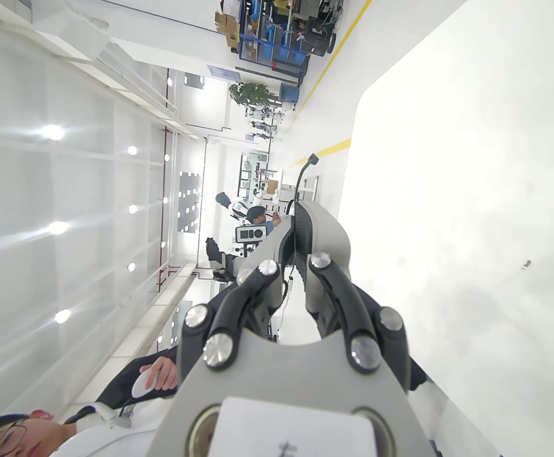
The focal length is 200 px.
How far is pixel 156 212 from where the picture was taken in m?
5.857

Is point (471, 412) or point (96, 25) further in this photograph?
point (96, 25)

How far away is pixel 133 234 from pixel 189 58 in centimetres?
443.3

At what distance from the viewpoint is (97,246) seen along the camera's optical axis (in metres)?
4.087

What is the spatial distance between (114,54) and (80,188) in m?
2.924

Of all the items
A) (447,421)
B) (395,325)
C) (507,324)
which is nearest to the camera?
(395,325)

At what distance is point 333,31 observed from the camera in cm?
302.6

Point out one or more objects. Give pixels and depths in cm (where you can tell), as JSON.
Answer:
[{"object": "white table", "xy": [433, 130], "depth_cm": 34.2}, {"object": "thin black zip tie", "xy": [312, 159]}]

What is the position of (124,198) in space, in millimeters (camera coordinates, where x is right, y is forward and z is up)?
(-4118, 4702, 365)

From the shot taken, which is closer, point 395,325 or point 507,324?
point 395,325

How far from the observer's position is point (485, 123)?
262mm

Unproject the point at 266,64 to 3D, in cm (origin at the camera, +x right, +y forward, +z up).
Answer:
(-65.0, 459.0, 355.7)

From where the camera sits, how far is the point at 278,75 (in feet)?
15.882

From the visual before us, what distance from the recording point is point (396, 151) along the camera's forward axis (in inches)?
16.74

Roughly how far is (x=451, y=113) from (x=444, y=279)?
262 mm

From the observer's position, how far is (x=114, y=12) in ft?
12.089

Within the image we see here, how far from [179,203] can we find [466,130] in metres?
7.379

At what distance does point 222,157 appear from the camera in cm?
666.1
